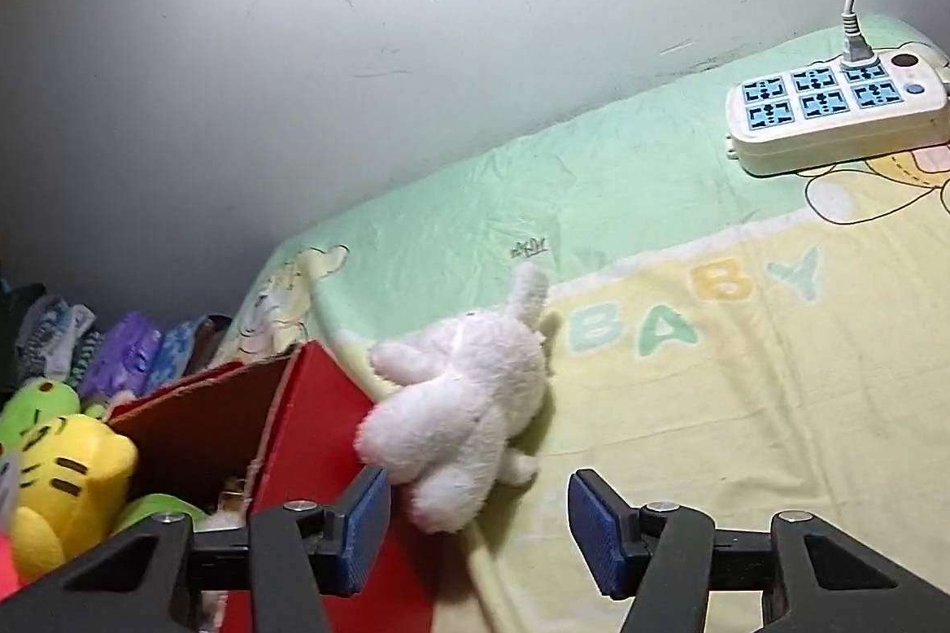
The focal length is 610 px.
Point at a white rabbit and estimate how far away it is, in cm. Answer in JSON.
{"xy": [457, 420], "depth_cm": 28.2}
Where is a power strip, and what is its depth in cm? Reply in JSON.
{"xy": [839, 118], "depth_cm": 33.7}
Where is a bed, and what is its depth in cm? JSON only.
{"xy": [844, 420], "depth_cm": 24.8}
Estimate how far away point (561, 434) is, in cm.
33.3
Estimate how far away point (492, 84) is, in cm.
58.2
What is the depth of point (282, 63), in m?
0.58
